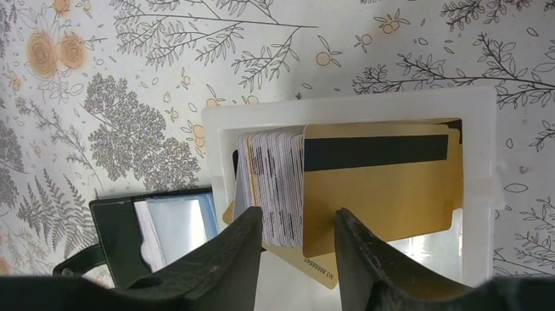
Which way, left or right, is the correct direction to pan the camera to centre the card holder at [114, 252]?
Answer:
Left.
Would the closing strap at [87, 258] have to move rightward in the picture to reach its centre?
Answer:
Yes.
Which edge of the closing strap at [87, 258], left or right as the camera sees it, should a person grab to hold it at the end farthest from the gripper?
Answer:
Left.
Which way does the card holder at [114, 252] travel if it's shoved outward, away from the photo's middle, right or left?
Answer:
Left.
